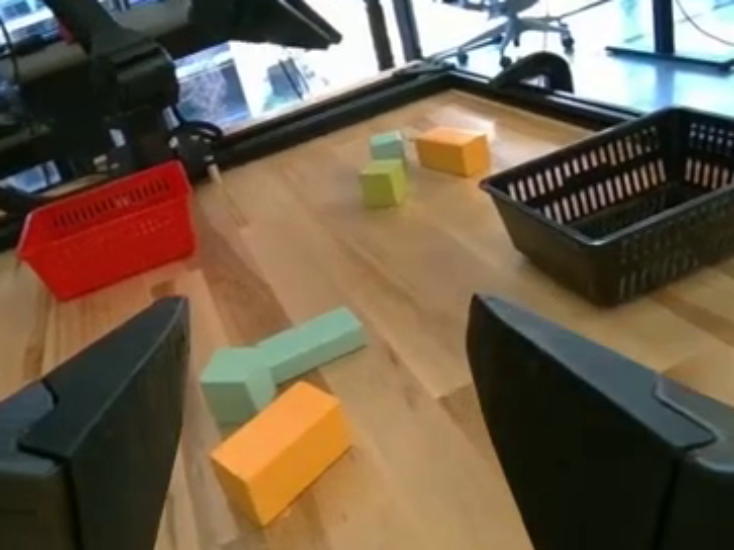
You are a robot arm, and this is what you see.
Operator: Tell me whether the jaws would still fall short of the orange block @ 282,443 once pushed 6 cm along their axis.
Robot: yes
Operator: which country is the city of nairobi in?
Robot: kenya
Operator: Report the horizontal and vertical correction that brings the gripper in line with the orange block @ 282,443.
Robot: The move is 0.8 cm left and 15.0 cm down.
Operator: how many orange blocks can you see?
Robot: two orange blocks
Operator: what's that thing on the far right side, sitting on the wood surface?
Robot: it's an empty black plastic basket with slots in its sides.
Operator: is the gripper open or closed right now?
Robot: the gripper is open, with a wide gap between its fingers.
